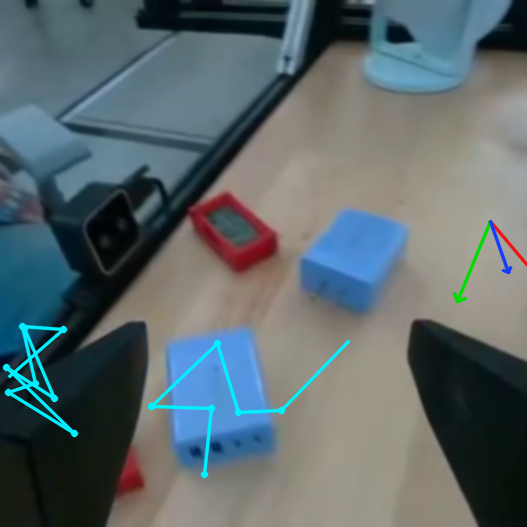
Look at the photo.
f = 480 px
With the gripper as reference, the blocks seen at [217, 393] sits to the left.
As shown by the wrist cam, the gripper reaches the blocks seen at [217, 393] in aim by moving down.
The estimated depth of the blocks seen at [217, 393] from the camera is 0.220 m.
